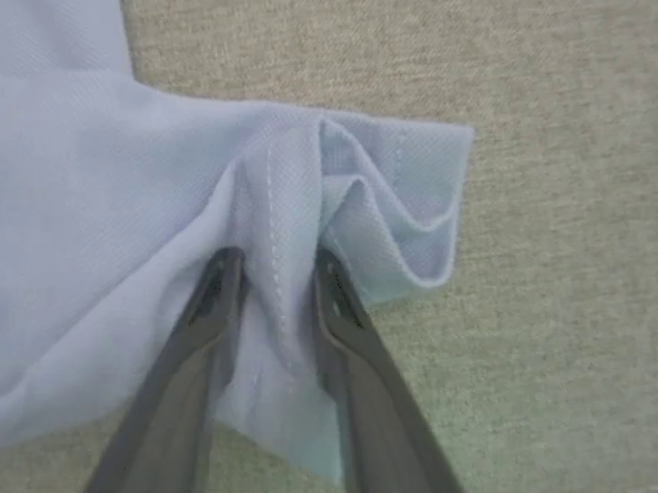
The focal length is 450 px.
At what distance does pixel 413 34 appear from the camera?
0.100 meters

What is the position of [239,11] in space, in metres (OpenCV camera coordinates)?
(-0.020, -0.053, 0.096)

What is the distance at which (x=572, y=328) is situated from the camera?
10.7 centimetres

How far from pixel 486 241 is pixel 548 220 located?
14 millimetres

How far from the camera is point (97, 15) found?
90mm

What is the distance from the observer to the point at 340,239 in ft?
0.313

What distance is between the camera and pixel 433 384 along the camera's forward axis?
103mm

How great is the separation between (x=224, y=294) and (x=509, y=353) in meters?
0.064

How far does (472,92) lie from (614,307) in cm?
5.6

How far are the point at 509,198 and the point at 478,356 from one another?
0.115 ft

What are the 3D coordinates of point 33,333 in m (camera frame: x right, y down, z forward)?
(-0.063, 0.019, 0.088)

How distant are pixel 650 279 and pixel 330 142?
0.077 meters

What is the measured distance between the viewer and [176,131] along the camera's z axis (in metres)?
0.088

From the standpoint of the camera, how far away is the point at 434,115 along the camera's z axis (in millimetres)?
100

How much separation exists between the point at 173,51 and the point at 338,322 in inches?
2.70

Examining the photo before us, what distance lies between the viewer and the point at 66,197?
0.088 metres

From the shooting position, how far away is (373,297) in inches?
3.96

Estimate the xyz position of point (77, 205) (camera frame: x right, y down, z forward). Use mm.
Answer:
(-53, -8, 88)
